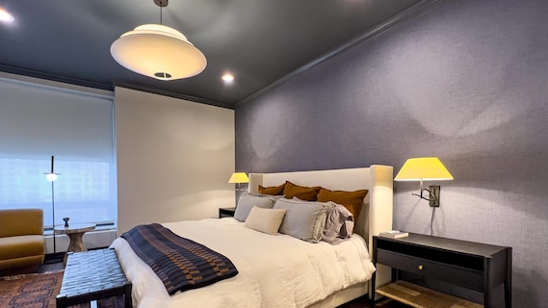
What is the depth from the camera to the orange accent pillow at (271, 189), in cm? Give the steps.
Edges: (257, 191), (284, 188)
Actual span parallel to the image plane ≈ 37.8 cm
Span in pixels = √((284 - 257)² + (191 - 188)²) = 27 px
Focal length ≈ 250 px
Distance = focal length × actual span / span in pixels = 250 × 37.8 / 27 = 350.0 cm
